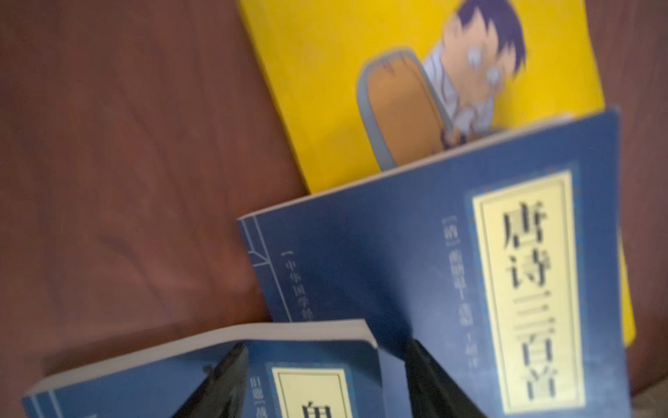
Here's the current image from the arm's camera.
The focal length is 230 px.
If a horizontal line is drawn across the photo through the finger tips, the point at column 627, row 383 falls below it.
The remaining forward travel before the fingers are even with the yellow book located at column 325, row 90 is 4.3 cm.
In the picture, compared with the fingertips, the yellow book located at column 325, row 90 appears higher.
